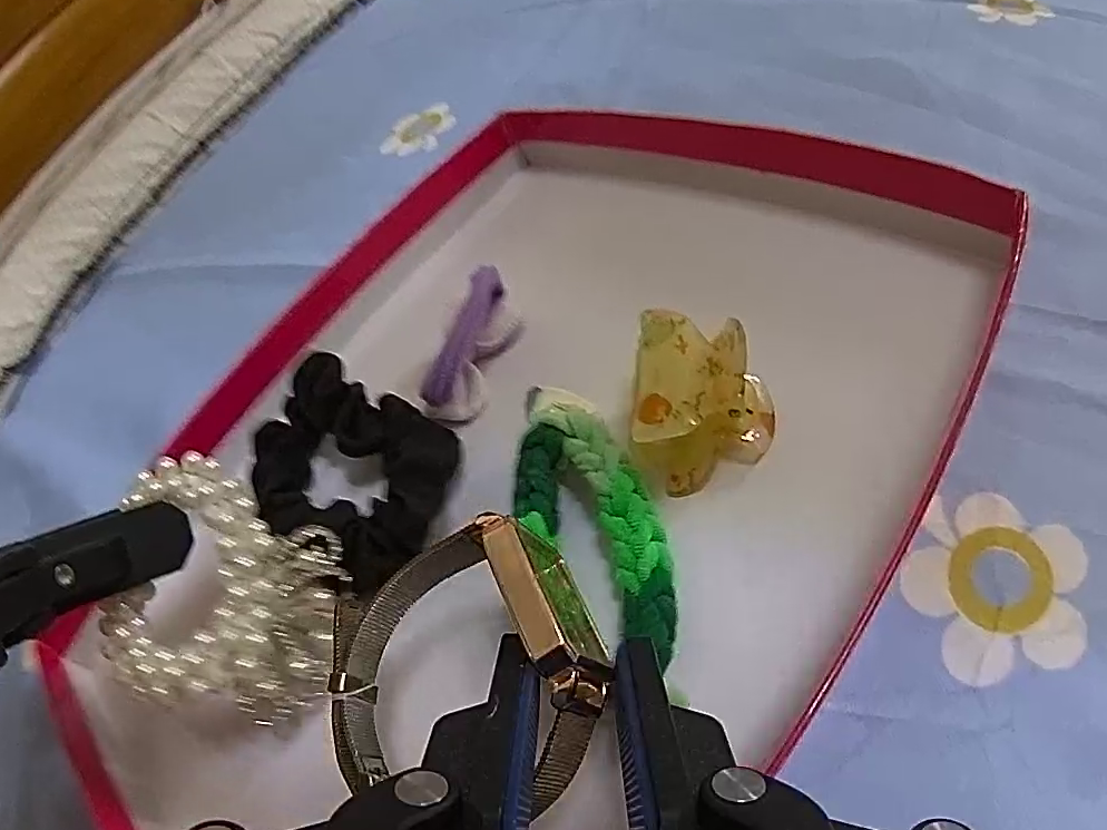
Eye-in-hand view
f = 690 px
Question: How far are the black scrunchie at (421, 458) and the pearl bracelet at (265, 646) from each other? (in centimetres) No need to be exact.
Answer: Approx. 6 centimetres

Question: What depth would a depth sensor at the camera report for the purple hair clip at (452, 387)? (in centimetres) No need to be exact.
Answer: Approx. 20 centimetres

